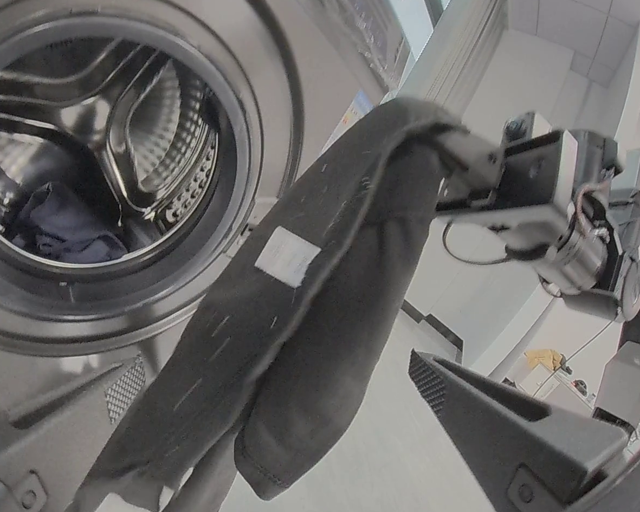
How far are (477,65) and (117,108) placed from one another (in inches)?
103.40

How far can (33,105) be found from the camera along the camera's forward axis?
0.254 metres

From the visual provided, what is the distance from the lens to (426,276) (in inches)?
96.18

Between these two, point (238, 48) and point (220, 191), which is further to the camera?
point (220, 191)

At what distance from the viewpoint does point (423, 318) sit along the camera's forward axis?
247.8cm

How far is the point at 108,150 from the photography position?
38.8 cm

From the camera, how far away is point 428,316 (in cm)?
252.2

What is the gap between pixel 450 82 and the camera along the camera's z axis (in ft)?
5.492

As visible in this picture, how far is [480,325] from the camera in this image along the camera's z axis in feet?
7.397

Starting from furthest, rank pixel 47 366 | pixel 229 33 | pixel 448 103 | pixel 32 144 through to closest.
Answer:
pixel 448 103 → pixel 32 144 → pixel 47 366 → pixel 229 33

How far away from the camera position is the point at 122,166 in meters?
0.434

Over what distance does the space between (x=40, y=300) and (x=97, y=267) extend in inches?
4.08

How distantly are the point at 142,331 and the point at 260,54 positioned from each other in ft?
1.251

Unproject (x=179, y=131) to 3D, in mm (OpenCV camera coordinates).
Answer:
(-296, -262, 510)

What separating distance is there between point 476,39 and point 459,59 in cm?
33.8

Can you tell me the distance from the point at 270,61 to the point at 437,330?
105.98 inches

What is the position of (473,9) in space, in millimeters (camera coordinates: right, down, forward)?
(1122, -1575, 1357)

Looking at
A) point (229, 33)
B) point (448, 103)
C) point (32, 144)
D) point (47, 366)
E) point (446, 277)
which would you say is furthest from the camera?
point (446, 277)

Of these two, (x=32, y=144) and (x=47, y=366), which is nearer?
(x=47, y=366)

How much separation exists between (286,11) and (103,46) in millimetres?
334

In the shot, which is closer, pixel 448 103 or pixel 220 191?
pixel 220 191

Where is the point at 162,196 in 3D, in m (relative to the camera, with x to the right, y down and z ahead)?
(-0.348, -0.128, 0.553)

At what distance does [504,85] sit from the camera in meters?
2.055
